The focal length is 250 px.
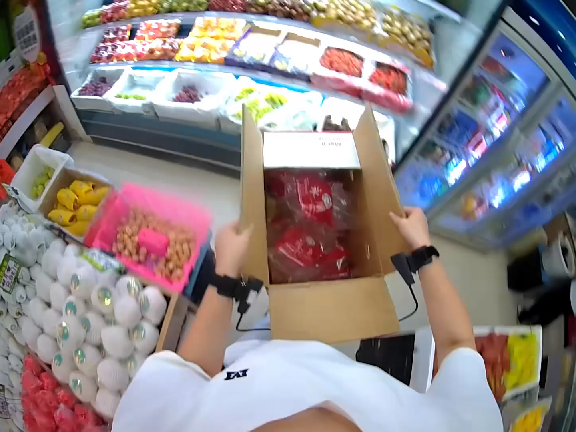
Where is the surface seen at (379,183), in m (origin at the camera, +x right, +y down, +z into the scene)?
(0.230, -0.082, 0.590)

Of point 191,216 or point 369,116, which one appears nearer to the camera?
point 369,116

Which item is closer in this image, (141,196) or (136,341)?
(136,341)

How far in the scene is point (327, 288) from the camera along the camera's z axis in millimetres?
550

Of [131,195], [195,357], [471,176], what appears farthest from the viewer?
[471,176]

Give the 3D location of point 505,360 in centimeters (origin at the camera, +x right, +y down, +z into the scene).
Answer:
(87.8, 59.8, 56.2)

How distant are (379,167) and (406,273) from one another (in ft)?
0.888

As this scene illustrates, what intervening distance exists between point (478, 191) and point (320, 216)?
1499mm

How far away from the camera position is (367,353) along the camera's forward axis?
3.629 feet

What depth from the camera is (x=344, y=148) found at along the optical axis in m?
0.725

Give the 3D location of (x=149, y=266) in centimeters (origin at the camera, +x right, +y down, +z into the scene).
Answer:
(-52.2, 18.6, 80.6)

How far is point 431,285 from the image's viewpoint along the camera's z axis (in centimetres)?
37.2

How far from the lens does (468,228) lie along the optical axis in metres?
1.685

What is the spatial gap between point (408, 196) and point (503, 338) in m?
1.230

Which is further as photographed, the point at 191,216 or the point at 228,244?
the point at 191,216

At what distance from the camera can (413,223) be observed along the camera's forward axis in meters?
0.444

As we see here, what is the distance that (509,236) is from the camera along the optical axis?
1.521 meters

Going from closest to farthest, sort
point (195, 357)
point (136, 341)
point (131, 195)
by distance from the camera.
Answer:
point (195, 357), point (136, 341), point (131, 195)

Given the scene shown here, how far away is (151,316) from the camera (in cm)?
61.0

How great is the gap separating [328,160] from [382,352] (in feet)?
3.158

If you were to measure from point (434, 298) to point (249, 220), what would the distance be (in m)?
0.383

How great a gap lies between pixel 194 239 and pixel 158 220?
0.603ft

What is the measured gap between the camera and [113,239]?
758mm
